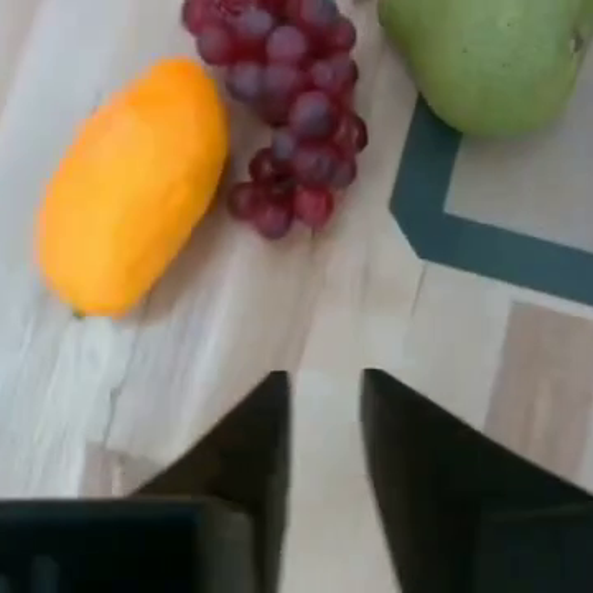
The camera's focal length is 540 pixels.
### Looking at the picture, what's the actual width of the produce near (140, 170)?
It measures about 5.8 cm.

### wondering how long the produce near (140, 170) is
It's about 11.0 cm long.

